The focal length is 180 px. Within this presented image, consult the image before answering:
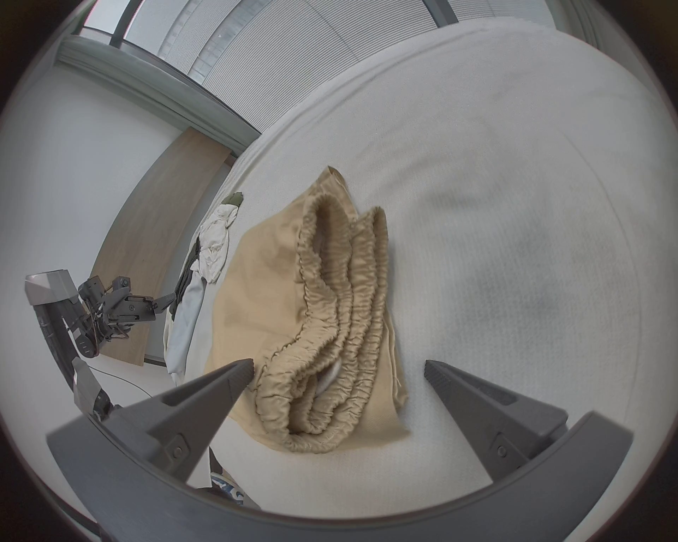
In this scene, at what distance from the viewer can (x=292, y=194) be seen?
270 millimetres

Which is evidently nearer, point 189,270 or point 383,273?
point 383,273

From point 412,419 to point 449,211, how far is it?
0.13m

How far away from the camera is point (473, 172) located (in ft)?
0.34

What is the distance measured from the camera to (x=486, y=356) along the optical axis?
0.07 metres

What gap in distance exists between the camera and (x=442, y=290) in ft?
0.31

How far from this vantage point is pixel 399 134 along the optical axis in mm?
169

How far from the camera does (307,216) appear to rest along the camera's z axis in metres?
0.10

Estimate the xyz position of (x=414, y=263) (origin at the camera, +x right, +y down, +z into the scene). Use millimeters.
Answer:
(49, -6, 113)

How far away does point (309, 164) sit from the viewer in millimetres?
276

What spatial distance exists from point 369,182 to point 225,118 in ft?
4.58

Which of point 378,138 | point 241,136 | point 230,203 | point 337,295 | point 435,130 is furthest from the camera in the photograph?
point 241,136

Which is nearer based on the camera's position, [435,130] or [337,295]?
[337,295]

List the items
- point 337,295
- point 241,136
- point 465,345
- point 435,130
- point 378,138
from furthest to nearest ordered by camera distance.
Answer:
point 241,136
point 378,138
point 435,130
point 337,295
point 465,345

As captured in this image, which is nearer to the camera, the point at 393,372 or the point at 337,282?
the point at 393,372

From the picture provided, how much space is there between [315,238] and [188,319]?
510mm

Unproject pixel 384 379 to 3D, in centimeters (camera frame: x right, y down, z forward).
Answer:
(2.5, 5.9, 9.0)

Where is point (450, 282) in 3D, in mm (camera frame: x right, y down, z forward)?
(64, 6, 94)

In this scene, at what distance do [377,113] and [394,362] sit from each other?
315mm

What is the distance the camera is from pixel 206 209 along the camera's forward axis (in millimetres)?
960

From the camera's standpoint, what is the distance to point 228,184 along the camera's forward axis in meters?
0.83

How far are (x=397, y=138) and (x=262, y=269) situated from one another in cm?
20.8

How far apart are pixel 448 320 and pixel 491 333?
2.4 centimetres
